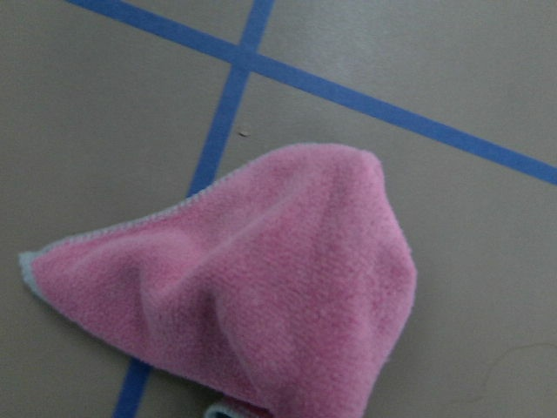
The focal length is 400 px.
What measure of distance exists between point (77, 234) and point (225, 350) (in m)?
0.089

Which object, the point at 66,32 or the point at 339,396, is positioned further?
the point at 66,32

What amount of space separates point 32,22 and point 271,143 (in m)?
0.131

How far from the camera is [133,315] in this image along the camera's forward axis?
0.176 meters

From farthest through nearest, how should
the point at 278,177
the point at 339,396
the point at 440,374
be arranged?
1. the point at 440,374
2. the point at 278,177
3. the point at 339,396

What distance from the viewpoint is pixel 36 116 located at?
19.5 centimetres

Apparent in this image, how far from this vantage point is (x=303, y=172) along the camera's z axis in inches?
6.97

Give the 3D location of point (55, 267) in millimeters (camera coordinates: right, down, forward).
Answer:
(-100, 27, 179)

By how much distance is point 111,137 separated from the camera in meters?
0.198

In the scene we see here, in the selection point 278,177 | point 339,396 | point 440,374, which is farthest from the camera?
point 440,374

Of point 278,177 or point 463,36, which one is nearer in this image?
point 278,177

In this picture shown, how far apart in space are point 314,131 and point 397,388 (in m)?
0.139

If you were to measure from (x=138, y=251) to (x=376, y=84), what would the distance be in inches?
5.79

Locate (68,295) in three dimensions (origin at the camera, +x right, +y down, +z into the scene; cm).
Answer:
(-9.2, 3.8, 17.6)

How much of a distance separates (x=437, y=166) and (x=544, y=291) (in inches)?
3.55

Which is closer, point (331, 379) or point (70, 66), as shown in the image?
point (331, 379)

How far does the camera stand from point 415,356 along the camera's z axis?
208 mm

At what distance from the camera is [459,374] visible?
21.0 cm

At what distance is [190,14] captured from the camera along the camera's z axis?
20.7cm

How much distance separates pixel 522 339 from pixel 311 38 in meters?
0.196

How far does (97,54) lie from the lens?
20.0 cm

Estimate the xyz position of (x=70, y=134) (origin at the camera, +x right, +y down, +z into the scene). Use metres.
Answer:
(-0.102, -0.036, 0.196)

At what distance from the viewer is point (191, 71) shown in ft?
0.672
